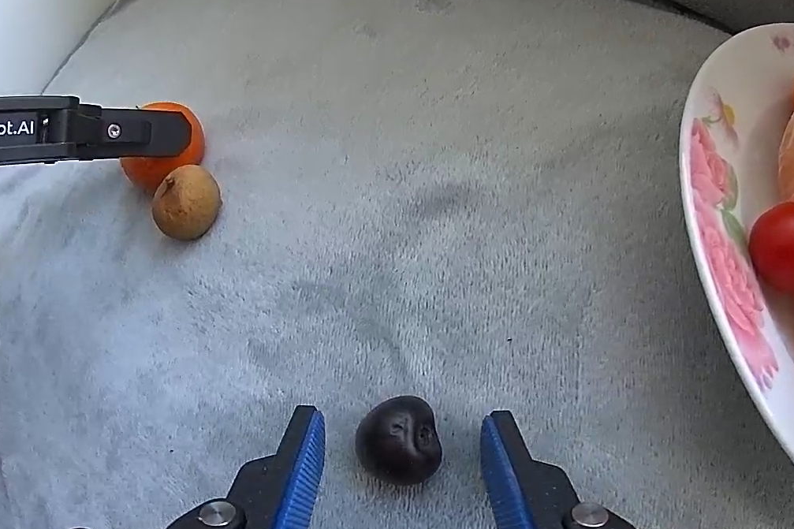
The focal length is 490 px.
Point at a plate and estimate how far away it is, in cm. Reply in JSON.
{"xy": [722, 148], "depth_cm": 11.5}
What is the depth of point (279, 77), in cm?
20.4
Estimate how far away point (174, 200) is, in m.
0.164
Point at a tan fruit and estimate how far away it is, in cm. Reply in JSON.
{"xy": [188, 202], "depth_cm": 16.5}
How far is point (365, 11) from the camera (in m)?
0.207
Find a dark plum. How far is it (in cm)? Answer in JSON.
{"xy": [399, 438], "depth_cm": 11.9}
